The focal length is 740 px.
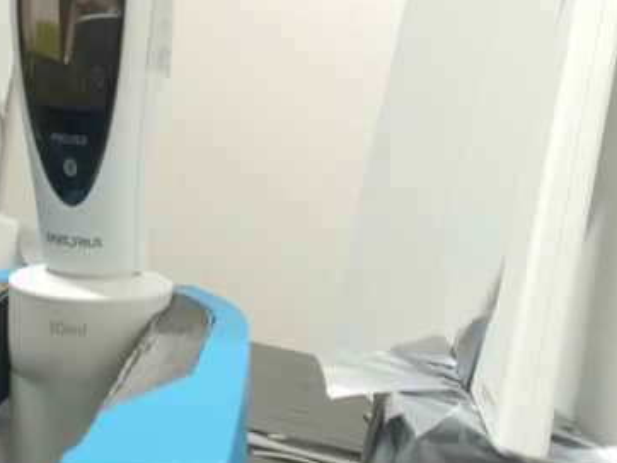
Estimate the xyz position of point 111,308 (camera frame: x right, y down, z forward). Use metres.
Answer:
(-0.031, 0.012, 0.116)

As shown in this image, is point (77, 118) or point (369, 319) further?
point (369, 319)

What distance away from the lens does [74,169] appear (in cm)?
11.6

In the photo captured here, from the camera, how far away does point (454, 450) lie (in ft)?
0.923

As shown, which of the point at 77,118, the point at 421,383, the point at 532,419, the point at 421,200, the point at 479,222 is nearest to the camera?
the point at 77,118

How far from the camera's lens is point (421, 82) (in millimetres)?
553

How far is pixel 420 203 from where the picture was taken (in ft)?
1.675

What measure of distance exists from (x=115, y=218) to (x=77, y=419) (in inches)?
1.32

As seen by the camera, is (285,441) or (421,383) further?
(285,441)

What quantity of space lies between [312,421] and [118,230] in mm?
499

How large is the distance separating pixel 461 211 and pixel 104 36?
367 mm

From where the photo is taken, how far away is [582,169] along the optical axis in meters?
0.295

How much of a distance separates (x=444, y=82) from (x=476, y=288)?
0.555 ft

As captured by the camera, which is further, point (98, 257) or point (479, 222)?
point (479, 222)

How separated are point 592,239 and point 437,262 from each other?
0.125 meters

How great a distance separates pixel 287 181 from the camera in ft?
2.997

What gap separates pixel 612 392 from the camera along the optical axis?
330 millimetres

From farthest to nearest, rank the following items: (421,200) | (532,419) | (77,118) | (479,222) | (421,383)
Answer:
(421,200), (479,222), (421,383), (532,419), (77,118)

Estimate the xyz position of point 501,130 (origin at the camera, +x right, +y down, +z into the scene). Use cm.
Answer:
(11.2, -5.9, 43.0)

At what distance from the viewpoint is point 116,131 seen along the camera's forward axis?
0.114 m

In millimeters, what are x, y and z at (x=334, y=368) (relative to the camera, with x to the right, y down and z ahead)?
(12, 64, 344)

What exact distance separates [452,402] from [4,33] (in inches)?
10.45

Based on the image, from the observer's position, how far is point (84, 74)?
4.38 inches
